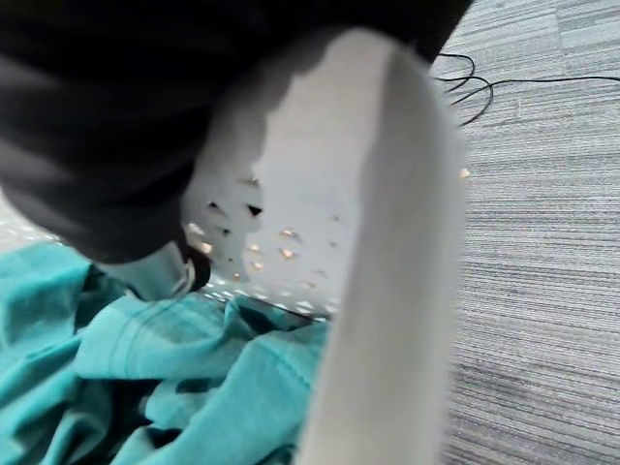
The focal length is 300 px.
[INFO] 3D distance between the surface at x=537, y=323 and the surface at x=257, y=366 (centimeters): 57.1
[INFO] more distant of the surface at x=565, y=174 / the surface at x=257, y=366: surface at x=565, y=174
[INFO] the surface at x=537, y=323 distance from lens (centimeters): 51.4
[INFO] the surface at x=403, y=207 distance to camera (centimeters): 6.9
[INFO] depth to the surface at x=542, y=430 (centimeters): 45.3
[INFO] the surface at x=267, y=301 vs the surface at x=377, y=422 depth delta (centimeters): 8.4
